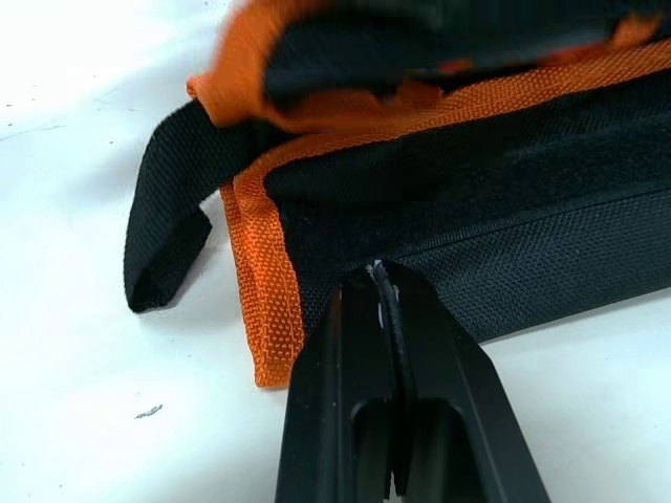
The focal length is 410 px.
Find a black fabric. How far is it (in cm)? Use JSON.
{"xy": [444, 201], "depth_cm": 10.6}
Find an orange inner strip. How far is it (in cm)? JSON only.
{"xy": [268, 283], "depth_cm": 9.5}
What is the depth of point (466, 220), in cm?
10.3
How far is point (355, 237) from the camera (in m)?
0.104
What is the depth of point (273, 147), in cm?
10.7
